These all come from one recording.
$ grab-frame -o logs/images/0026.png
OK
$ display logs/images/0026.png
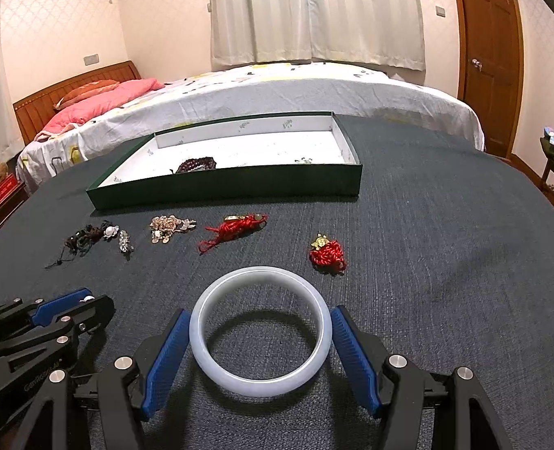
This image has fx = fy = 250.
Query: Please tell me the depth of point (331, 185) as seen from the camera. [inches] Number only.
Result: 9.3
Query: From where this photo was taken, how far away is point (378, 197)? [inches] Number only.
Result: 9.3
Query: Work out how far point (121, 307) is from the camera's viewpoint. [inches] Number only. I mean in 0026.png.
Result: 6.1
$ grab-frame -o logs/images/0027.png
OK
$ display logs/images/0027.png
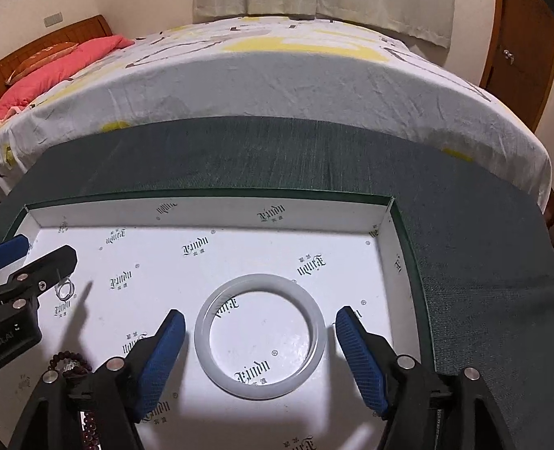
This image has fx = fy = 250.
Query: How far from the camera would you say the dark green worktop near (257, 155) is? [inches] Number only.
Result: 10.1
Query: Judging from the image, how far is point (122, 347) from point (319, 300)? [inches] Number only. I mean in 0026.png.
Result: 5.2
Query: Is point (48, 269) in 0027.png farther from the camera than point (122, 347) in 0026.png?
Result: no
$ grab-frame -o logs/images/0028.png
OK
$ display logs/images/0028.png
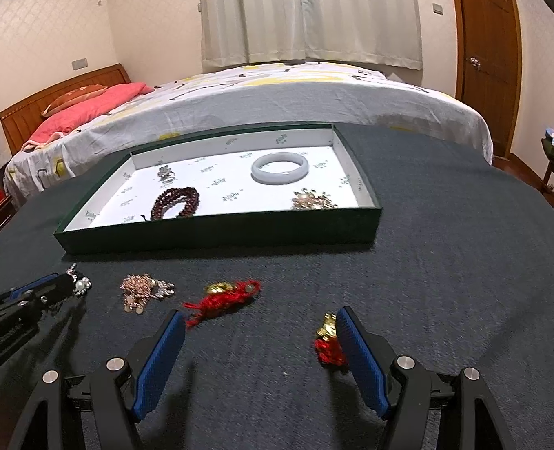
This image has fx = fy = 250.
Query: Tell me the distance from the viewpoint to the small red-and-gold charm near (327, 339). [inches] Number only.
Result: 5.0
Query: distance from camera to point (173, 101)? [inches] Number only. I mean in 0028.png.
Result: 23.1
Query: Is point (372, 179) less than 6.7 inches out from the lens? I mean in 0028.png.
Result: no
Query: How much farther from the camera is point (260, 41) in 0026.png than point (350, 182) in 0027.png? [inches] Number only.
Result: 50.8
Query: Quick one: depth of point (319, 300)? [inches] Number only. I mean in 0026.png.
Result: 4.6
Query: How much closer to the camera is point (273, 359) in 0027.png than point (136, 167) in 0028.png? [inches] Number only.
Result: 9.8
